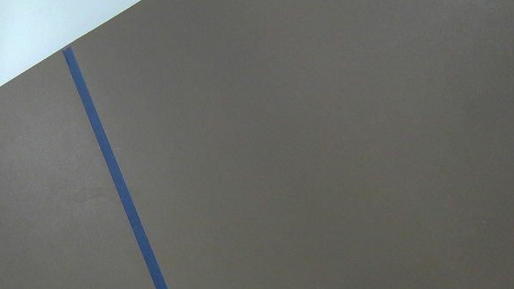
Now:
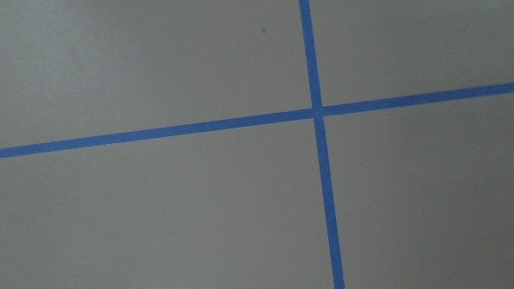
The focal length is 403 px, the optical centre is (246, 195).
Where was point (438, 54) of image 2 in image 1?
out of view
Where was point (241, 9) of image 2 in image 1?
out of view
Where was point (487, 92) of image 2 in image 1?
out of view
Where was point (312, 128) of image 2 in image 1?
out of view
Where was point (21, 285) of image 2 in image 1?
out of view
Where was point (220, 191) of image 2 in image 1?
out of view
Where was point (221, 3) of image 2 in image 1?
out of view
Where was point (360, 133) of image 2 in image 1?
out of view
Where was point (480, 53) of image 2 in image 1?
out of view
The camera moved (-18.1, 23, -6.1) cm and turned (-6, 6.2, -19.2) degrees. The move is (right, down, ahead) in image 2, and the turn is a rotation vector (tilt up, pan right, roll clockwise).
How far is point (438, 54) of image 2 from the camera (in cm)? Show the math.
Same point in image 1: out of view, so can't triangulate
Depth by eye ≈ 39.4 cm
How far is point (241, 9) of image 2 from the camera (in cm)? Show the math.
Same point in image 1: out of view, so can't triangulate
Depth by eye ≈ 41.1 cm
